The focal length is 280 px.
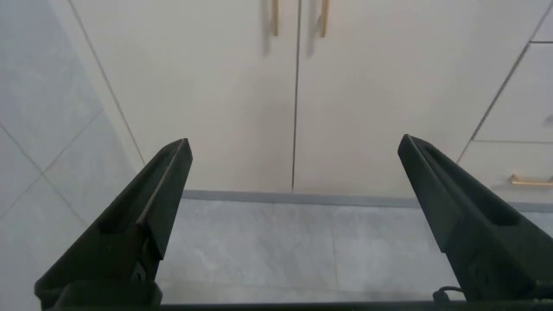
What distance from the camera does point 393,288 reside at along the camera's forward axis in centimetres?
70.5

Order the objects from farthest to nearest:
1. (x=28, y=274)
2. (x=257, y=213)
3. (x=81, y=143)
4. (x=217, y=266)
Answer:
(x=257, y=213) → (x=217, y=266) → (x=81, y=143) → (x=28, y=274)

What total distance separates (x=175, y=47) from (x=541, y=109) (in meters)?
0.762

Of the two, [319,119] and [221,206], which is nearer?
[319,119]

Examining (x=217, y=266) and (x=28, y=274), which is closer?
(x=28, y=274)

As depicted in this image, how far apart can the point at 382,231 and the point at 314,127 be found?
405 mm

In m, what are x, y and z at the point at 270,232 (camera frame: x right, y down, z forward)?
(-0.006, 0.211, 0.834)

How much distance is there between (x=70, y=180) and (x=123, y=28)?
0.309m

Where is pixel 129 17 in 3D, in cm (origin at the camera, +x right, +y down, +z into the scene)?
(-25.7, -25.9, 50.2)

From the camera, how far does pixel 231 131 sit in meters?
0.663

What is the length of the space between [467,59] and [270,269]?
649 millimetres

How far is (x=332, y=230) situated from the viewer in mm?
834

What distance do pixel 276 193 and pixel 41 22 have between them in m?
0.657

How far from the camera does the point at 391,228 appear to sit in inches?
32.65

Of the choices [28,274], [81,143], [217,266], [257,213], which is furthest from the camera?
[257,213]

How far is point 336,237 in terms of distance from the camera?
81.8cm

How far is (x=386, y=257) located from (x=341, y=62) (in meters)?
0.540

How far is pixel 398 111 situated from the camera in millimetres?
593

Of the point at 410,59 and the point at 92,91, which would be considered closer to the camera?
the point at 410,59

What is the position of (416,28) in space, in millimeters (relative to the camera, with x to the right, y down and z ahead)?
(247, -228, 478)

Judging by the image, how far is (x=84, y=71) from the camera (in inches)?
22.67

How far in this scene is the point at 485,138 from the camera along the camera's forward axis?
2.091ft

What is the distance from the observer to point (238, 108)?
0.618 meters
